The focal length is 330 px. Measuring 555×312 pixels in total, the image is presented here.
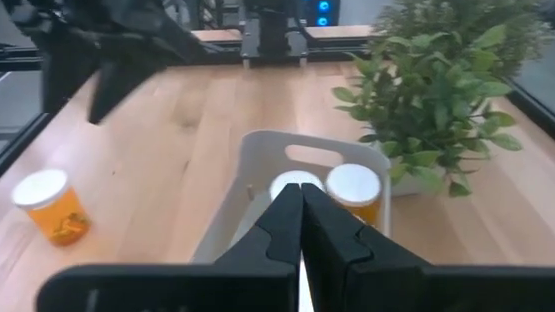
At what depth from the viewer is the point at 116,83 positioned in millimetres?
297

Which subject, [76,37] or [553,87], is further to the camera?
[553,87]

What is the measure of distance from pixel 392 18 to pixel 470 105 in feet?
0.471

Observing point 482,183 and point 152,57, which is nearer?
point 152,57

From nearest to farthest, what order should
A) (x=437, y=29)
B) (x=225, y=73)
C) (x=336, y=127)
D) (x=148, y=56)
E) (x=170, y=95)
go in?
(x=148, y=56) → (x=437, y=29) → (x=336, y=127) → (x=170, y=95) → (x=225, y=73)

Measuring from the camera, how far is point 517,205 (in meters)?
0.360

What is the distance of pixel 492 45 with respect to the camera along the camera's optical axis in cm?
28.7

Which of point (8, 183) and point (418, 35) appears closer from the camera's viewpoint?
point (418, 35)

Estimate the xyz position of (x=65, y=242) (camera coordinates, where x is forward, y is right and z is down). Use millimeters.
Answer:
(322, -213, 87)

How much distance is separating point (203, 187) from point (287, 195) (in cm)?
30.6

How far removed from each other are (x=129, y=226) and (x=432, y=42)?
357 millimetres

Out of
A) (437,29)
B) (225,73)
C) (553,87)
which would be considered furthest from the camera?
(553,87)

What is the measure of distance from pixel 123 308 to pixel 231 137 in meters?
0.431

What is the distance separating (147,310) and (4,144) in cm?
56.0

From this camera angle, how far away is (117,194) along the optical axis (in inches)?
14.90

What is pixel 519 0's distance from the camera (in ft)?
1.085

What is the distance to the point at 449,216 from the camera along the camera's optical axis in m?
0.350

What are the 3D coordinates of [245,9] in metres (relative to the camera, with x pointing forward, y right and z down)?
(0.574, -0.057, -0.261)

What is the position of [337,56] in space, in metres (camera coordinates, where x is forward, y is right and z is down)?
(0.654, 0.120, -0.200)

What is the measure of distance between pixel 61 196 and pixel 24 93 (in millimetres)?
2642

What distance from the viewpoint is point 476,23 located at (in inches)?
13.28

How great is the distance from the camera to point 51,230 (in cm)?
30.9

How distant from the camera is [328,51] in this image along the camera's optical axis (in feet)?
2.130
